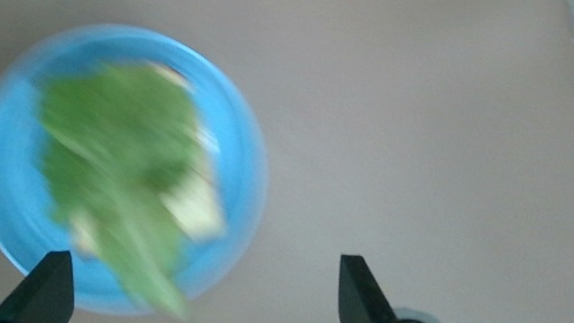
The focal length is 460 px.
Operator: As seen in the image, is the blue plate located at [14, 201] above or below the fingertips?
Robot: Above
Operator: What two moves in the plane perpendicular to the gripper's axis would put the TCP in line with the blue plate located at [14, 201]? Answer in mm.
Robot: Left: 152 mm / down: 33 mm
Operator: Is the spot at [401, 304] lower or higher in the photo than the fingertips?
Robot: Lower
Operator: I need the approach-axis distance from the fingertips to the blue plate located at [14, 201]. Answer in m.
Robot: 0.164 m
